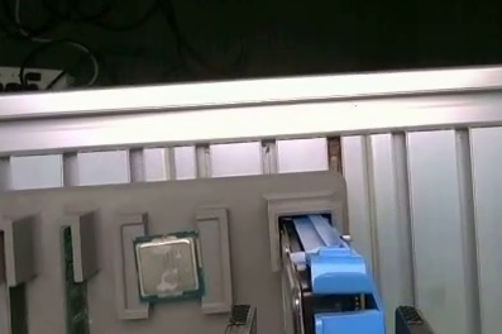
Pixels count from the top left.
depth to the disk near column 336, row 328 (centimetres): 14.4
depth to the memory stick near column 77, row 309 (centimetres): 27.3
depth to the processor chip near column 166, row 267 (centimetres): 27.8
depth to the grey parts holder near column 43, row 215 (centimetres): 28.7
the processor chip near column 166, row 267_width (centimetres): 3.4
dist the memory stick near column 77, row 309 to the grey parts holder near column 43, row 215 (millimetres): 57
